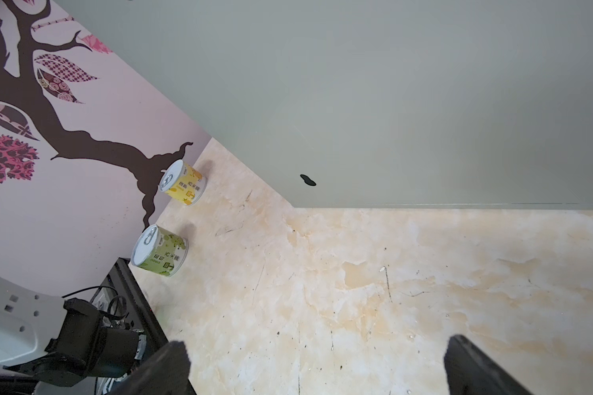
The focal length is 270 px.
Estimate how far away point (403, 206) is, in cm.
29.6
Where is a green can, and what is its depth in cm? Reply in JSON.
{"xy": [160, 249], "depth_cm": 47.1}
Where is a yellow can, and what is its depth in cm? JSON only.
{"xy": [183, 184], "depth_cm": 55.4}
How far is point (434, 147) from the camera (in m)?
0.203
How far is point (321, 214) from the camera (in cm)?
36.7
